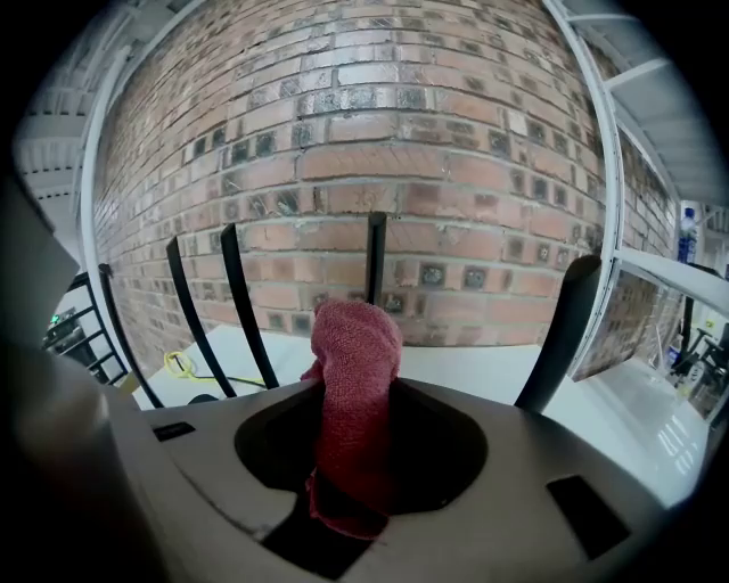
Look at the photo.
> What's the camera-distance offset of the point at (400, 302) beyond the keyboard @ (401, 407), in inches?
Not found.
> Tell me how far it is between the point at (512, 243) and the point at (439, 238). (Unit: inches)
5.7
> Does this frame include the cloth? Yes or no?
Yes.
